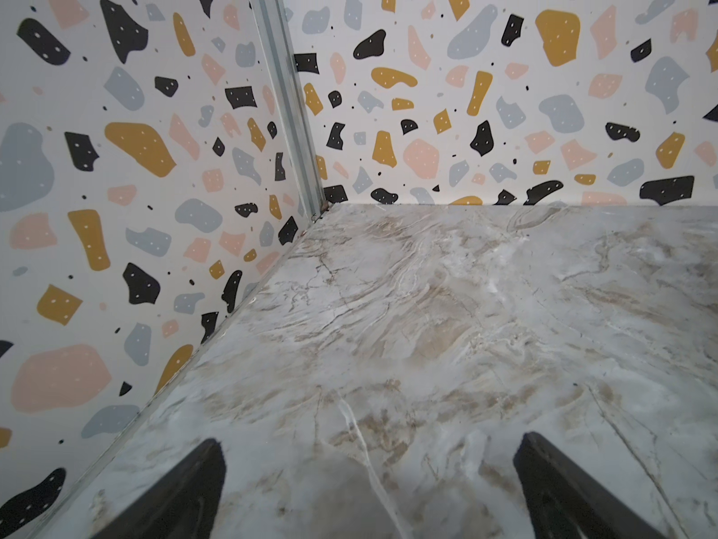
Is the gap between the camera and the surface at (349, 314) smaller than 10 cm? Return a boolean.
False
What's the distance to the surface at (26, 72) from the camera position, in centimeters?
24 cm
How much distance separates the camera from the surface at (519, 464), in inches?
4 in
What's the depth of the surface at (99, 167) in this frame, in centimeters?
28 cm
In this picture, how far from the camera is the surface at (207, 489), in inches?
3 in
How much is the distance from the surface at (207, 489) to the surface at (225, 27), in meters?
0.47 m
